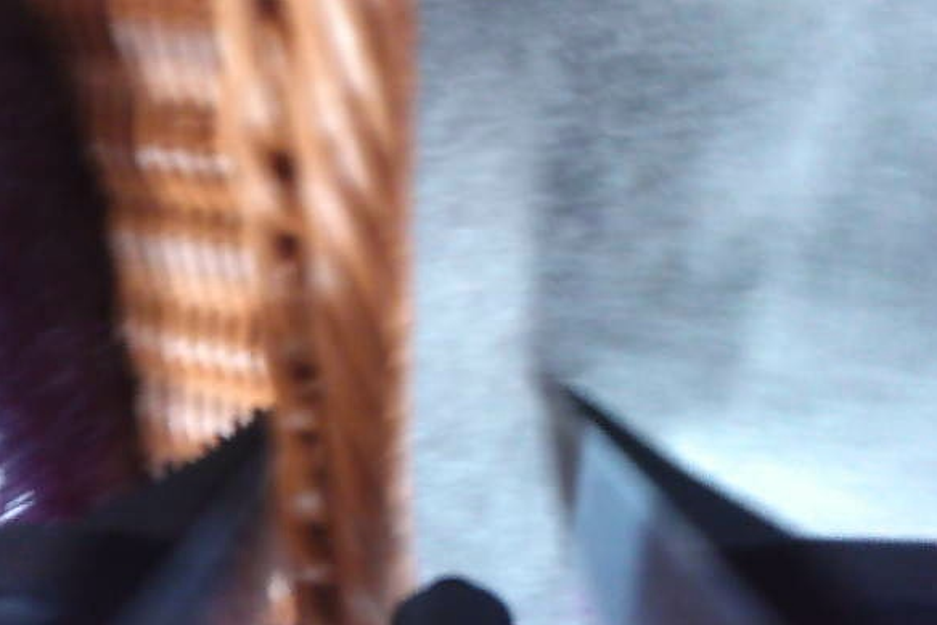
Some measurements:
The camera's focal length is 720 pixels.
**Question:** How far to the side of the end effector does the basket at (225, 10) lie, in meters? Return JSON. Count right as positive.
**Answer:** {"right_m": -0.03}

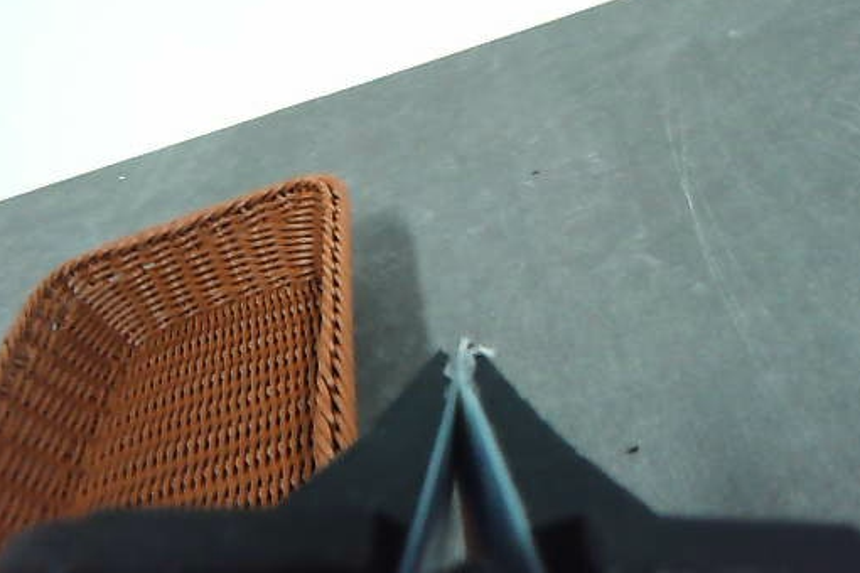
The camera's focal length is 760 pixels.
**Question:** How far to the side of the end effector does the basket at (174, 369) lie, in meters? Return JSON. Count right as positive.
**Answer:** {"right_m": -0.17}

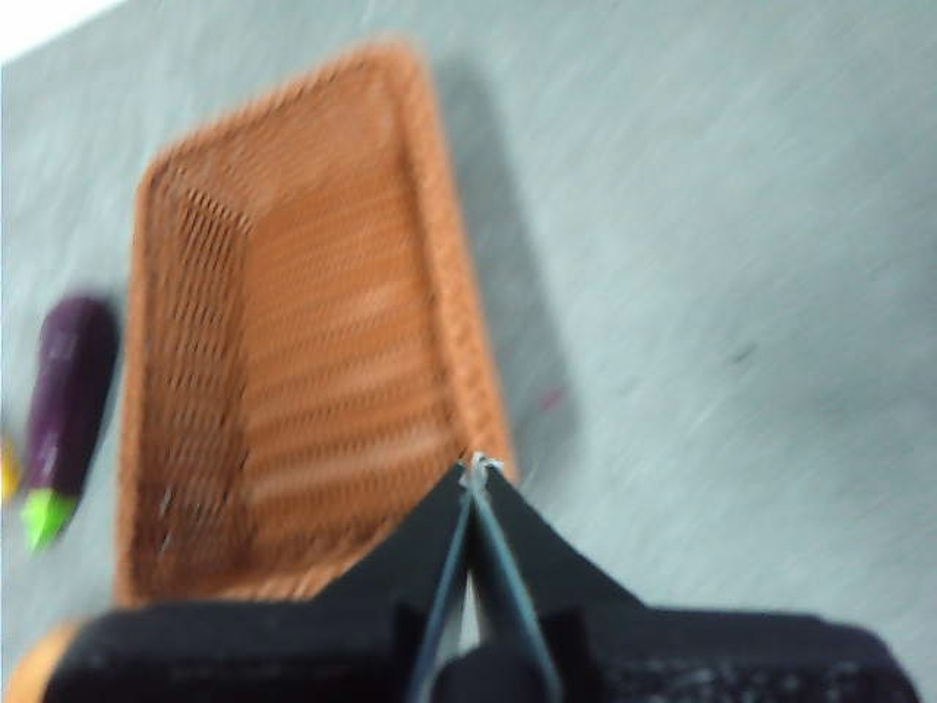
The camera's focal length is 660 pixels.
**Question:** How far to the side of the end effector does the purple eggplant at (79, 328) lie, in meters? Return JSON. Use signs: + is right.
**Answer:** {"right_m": -0.26}

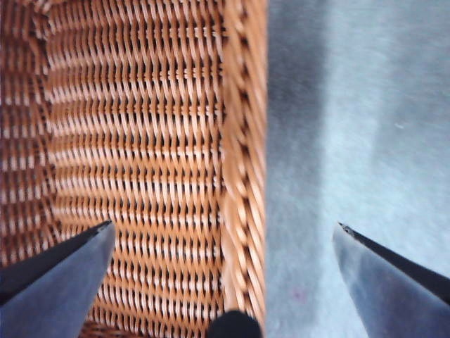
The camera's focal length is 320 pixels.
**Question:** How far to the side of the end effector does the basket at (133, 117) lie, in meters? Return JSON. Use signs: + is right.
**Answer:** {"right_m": -0.06}

